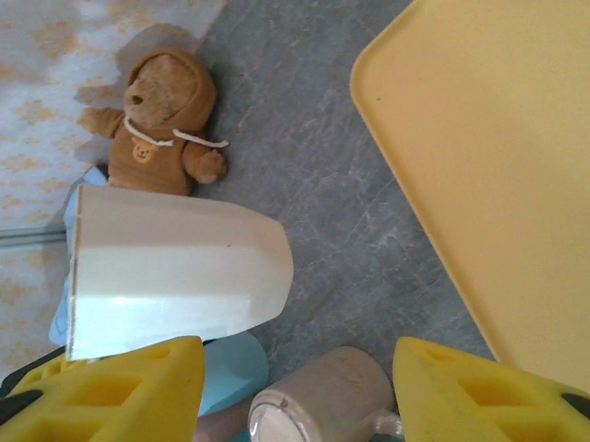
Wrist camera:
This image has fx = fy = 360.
[request] Any idea how far the surface at [400, 34] is from the surface at [383, 424]?
A) 8.3 centimeters
B) 34.6 centimeters
C) 17.0 centimeters
D) 4.1 centimeters
[reply] B)
[request] Note to self: check how much farther the surface at [23, 323] is from the camera than the surface at [383, 424].
A) 45.0 centimeters
B) 20.7 centimeters
[reply] A)
[request] how far away is the surface at [152, 96] from the camera in this shot
A) 84.3 centimeters
B) 43.6 centimeters
[reply] B)
[request] Which is at less depth: the surface at [381, 334] or the surface at [492, 18]?
A) the surface at [492, 18]
B) the surface at [381, 334]
[reply] A)
[request] How far away does the surface at [40, 49] sit from the point where this was shot?
A) 44.5 centimeters
B) 10.0 centimeters
C) 93.9 centimeters
D) 21.1 centimeters
[reply] A)
[request] Give the depth of the surface at [400, 34] relative to the camera.
A) 31.2 centimeters
B) 9.3 centimeters
C) 17.0 centimeters
D) 57.0 centimeters
[reply] A)
[request] Distance, the surface at [492, 18] to the surface at [40, 49]?
A) 35.4 centimeters
B) 50.4 centimeters
[reply] B)
